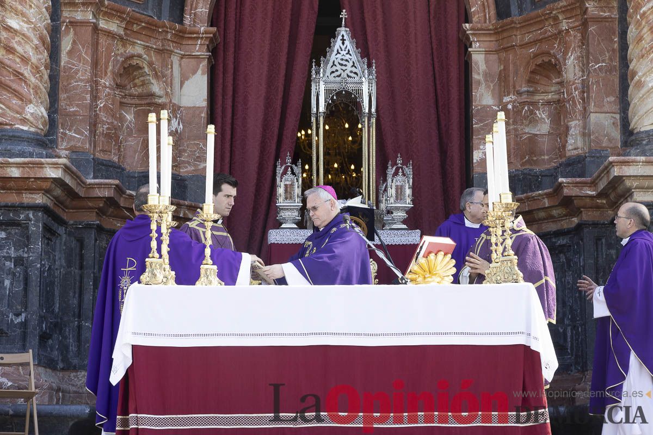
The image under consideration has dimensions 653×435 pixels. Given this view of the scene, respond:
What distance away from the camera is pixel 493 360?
4492mm

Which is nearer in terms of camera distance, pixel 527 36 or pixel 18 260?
pixel 18 260

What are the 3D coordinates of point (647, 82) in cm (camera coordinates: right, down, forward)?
(265, -112, 789)

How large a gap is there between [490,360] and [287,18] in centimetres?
615

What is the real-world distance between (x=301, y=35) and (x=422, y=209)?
222cm

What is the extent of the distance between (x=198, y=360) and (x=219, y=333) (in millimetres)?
162

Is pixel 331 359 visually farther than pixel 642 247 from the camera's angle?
No

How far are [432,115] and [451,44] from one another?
2.50ft

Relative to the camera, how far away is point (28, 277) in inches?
285

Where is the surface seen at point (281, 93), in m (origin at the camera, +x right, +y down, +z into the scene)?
(-0.46, -1.26, 9.71)

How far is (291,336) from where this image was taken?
14.8 ft

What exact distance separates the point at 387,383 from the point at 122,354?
126cm

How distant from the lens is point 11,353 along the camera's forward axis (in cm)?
705

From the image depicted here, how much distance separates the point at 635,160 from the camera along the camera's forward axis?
23.5 feet

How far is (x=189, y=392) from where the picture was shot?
14.6 ft

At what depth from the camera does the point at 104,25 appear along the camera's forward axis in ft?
29.0

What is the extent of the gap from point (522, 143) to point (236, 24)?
124 inches

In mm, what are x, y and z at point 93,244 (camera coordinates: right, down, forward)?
(-1988, 234, 8133)

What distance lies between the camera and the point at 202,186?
920cm

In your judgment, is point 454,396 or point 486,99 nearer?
point 454,396

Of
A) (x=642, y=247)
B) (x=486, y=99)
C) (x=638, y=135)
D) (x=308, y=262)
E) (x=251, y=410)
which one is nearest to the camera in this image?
(x=251, y=410)

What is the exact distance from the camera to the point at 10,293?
7203 mm

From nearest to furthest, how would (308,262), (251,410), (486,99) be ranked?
(251,410), (308,262), (486,99)
